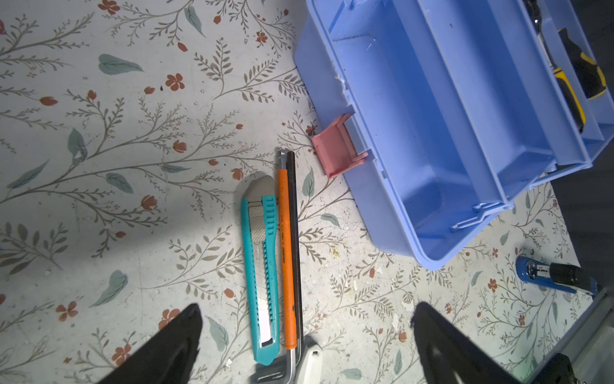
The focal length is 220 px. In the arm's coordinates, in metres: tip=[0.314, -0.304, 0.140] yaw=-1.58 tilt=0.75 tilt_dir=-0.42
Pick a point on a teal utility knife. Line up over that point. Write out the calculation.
Teal utility knife: pixel (262, 266)
Where the gripper would land: (261, 276)
Error right in the image ~ 0.000 m
Error up in the image ~ 0.009 m
Image right, in the arm's axes = (cos(yaw), sin(yaw)) = (cos(-1.58), sin(-1.58)) = (-0.009, -1.000)
Image up, in the arm's axes = (-sin(yaw), cos(yaw)) = (1.000, -0.009)
Move = error right * image right + error up * image up = 0.000 * (-0.009, -1.000) + 0.009 * (1.000, -0.009) = (0.009, 0.000) m
Target = tip + move = (0.314, -0.304) + (0.009, 0.000) = (0.323, -0.304) m
Length of the move = sqrt(0.009**2 + 0.000**2) = 0.009 m
Lined up to begin with (within 0.02 m)? 0.009 < 0.02, so yes
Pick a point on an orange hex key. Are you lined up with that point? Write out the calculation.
Orange hex key: pixel (286, 249)
Where the gripper would land: (261, 276)
Error right in the image ~ 0.022 m
Error up in the image ~ 0.023 m
Image right, in the arm's axes = (cos(yaw), sin(yaw)) = (cos(-1.58), sin(-1.58)) = (-0.009, -1.000)
Image up, in the arm's axes = (-sin(yaw), cos(yaw)) = (1.000, -0.009)
Move = error right * image right + error up * image up = 0.022 * (-0.009, -1.000) + 0.023 * (1.000, -0.009) = (0.023, -0.022) m
Target = tip + move = (0.314, -0.304) + (0.023, -0.022) = (0.337, -0.326) m
Length of the move = sqrt(0.023**2 + (-0.022)**2) = 0.032 m
Lined up (within 0.02 m)? 0.032 >= 0.02, so no
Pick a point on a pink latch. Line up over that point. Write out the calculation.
Pink latch: pixel (337, 149)
Where the gripper would land: (261, 276)
Error right in the image ~ 0.071 m
Error up in the image ~ 0.118 m
Image right, in the arm's axes = (cos(yaw), sin(yaw)) = (cos(-1.58), sin(-1.58)) = (-0.009, -1.000)
Image up, in the arm's axes = (-sin(yaw), cos(yaw)) = (1.000, -0.009)
Move = error right * image right + error up * image up = 0.071 * (-0.009, -1.000) + 0.118 * (1.000, -0.009) = (0.117, -0.072) m
Target = tip + move = (0.314, -0.304) + (0.117, -0.072) = (0.431, -0.376) m
Length of the move = sqrt(0.117**2 + (-0.072)**2) = 0.137 m
Lined up to begin with (within 0.02 m)? 0.137 >= 0.02, so no
